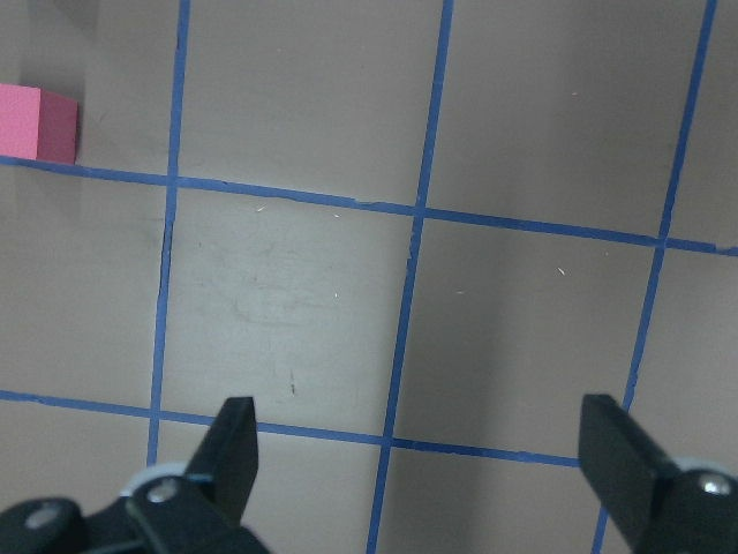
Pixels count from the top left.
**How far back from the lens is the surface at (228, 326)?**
The depth is 20.6 inches.

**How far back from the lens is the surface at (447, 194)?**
The depth is 20.3 inches.

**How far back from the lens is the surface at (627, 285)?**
The depth is 21.0 inches.

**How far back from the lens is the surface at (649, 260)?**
The depth is 20.9 inches.

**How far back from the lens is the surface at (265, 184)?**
The depth is 20.1 inches.

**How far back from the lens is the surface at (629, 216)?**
The depth is 20.8 inches.

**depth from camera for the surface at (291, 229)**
Maybe 20.3 inches.

